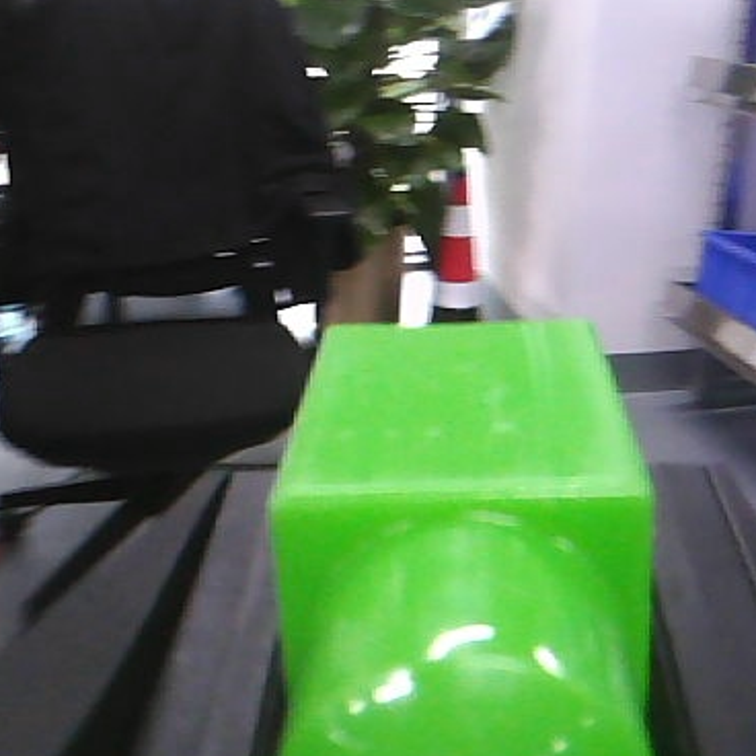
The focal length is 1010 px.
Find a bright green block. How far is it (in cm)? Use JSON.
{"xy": [457, 413], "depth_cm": 9.1}
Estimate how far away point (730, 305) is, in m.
2.27
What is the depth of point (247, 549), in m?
0.10
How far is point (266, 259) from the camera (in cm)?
195.1
